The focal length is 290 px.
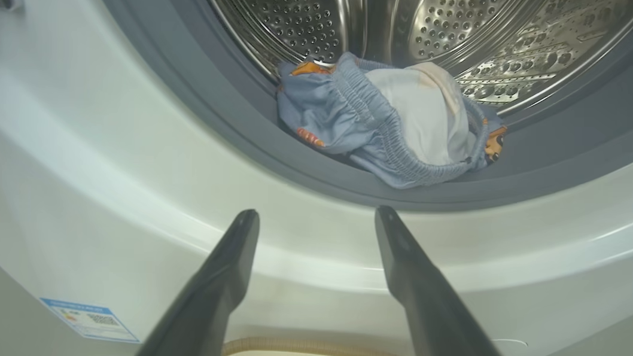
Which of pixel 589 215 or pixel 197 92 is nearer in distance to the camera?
pixel 197 92

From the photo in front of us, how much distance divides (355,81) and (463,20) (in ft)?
1.21

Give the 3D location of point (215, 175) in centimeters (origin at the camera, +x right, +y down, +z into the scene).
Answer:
(-5.8, -0.2, 17.1)

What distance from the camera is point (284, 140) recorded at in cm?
15.7

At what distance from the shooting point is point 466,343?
0.06 metres

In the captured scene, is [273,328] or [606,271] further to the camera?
[273,328]

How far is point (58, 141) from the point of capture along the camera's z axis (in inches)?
5.74

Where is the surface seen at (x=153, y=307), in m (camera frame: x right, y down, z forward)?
(-0.144, 0.114, 0.267)

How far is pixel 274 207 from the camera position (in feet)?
0.63

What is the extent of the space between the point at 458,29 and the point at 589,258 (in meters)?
0.36

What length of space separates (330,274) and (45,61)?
0.21m

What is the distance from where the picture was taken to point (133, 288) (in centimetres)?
23.9

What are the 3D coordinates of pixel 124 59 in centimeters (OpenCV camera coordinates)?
(-8.3, -5.1, 12.5)

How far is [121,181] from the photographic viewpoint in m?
0.17

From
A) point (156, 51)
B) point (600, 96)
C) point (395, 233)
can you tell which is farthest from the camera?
point (600, 96)

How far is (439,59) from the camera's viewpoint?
456 millimetres

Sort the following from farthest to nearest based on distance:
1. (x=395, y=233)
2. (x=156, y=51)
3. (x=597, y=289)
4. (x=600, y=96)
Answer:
1. (x=597, y=289)
2. (x=600, y=96)
3. (x=156, y=51)
4. (x=395, y=233)

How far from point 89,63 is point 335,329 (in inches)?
11.24

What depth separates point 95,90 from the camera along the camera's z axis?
134mm

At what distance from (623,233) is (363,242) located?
0.585 ft

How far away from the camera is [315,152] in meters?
0.16

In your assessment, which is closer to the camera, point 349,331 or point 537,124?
point 537,124

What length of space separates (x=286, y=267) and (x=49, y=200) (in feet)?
0.49
